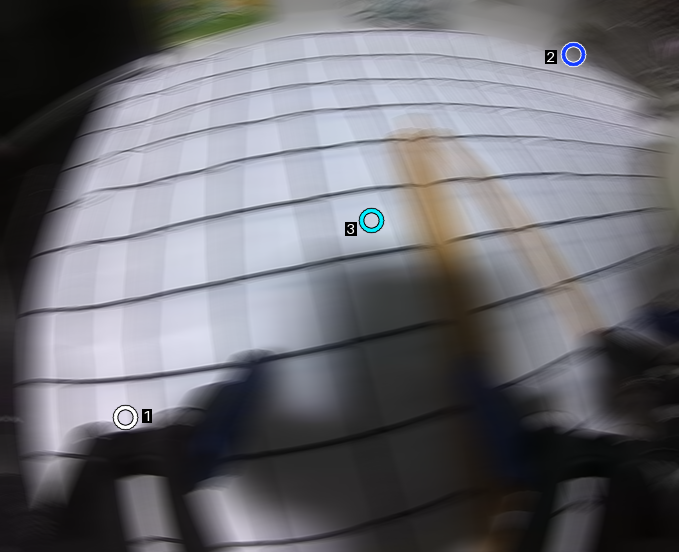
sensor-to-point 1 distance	10.8 centimetres
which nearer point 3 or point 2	point 3
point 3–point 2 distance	58.4 centimetres
